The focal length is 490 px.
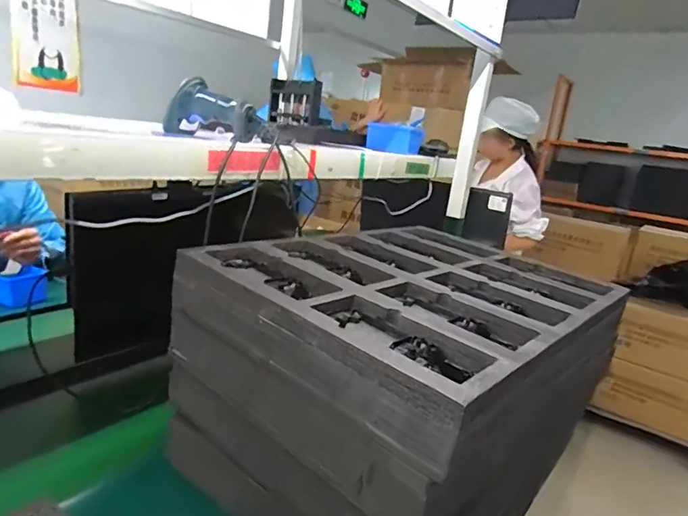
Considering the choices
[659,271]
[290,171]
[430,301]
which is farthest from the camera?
[659,271]

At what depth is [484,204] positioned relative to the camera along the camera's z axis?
4.845 feet

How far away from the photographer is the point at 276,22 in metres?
1.590

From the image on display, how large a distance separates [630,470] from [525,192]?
121.7cm

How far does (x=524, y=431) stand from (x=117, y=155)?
1.801 ft

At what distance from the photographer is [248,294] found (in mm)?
562

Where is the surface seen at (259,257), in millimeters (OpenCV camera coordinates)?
(-120, 0, 697)

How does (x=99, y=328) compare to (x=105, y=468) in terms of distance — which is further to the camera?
(x=99, y=328)

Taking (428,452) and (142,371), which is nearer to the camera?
(428,452)

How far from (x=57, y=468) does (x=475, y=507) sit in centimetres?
55.3

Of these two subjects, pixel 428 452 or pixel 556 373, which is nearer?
pixel 428 452

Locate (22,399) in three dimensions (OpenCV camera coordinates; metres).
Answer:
(-0.551, 0.243, 0.842)

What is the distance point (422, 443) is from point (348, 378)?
9.4cm

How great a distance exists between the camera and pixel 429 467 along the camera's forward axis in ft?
1.336

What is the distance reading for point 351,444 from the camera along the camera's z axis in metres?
0.473

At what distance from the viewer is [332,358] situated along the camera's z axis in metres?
0.484

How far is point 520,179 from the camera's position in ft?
6.239

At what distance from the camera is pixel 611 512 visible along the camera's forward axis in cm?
171.6

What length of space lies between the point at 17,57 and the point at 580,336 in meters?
2.654

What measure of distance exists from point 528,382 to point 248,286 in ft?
1.050

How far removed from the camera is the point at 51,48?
2351mm

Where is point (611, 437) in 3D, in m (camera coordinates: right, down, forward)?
(1.190, 0.800, 2.181)

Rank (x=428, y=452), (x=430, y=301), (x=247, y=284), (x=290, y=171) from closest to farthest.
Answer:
(x=428, y=452), (x=247, y=284), (x=430, y=301), (x=290, y=171)
